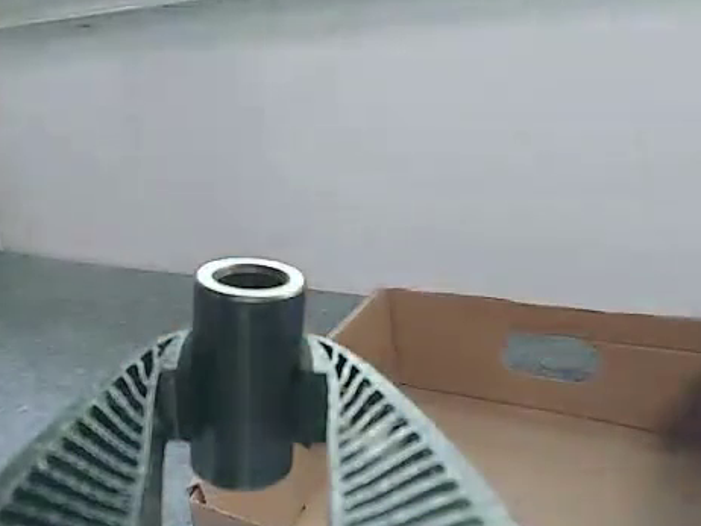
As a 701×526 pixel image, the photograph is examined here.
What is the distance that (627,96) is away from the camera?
42.1cm

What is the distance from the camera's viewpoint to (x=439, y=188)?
508 mm

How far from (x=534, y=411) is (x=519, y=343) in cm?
3.8

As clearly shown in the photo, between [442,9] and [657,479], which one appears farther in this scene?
[442,9]

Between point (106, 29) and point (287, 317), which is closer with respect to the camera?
point (287, 317)

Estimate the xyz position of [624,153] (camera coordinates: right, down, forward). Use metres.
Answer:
(0.172, -0.069, 0.436)

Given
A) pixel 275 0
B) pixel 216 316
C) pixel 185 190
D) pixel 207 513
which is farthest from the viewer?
pixel 185 190

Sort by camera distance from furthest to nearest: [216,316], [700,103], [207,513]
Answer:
1. [700,103]
2. [207,513]
3. [216,316]

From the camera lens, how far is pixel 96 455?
0.093m

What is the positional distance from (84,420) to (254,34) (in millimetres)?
479

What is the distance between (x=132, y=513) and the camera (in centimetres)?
8.5

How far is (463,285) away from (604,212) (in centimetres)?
12.1

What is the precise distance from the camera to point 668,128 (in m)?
0.418

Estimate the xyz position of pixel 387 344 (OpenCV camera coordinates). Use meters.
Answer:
(0.022, 0.049, 0.414)

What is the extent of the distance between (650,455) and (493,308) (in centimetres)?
10.3

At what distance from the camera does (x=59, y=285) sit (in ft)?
2.151

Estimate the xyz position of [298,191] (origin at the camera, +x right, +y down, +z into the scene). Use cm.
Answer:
(-4.4, -6.0, 57.0)

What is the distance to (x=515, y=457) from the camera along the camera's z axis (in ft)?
1.162

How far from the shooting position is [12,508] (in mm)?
82

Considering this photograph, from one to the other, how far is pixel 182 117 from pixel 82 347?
0.707 ft

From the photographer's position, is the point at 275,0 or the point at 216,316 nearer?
the point at 216,316

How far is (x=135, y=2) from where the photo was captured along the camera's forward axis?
53.9 cm

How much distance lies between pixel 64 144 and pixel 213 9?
0.244 meters
